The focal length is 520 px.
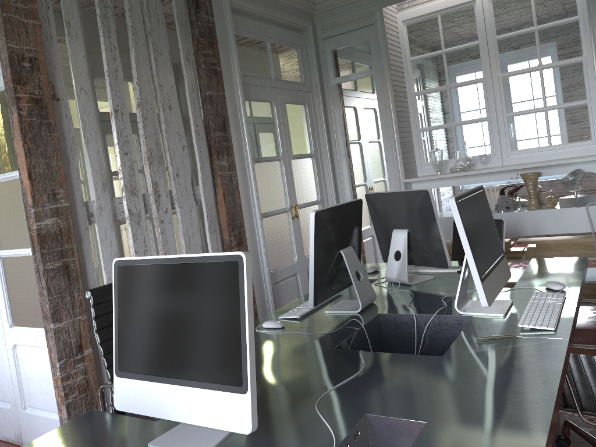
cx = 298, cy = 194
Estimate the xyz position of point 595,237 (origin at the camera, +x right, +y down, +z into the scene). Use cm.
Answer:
(214, 31, 372)

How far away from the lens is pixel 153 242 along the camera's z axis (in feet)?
15.9

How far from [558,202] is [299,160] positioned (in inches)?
83.2

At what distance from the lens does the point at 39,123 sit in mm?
2344

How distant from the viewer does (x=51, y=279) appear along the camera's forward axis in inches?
91.2

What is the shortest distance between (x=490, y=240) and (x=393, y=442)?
1.07 metres

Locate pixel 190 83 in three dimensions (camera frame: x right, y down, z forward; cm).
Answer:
(-68, -71, 328)

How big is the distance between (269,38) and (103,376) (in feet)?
8.99

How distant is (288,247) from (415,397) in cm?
270

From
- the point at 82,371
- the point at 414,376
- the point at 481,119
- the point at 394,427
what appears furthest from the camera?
the point at 481,119

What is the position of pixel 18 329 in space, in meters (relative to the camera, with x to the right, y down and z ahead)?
(-1.61, 0.78, 2.97)

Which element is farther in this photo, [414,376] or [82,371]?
[82,371]

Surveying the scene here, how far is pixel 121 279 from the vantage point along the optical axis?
1.45 meters

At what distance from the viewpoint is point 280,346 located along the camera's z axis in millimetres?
1989

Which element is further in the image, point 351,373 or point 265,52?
point 265,52

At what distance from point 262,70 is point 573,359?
2859 mm

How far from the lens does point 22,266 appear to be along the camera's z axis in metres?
2.89

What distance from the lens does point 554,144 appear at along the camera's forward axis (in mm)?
4081

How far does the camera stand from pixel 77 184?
2.52 metres

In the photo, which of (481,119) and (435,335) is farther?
(481,119)

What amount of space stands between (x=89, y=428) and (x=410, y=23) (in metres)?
4.11

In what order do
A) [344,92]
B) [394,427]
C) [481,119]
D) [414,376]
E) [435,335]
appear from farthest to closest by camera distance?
[344,92] > [481,119] > [435,335] > [414,376] > [394,427]

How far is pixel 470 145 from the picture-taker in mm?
4420
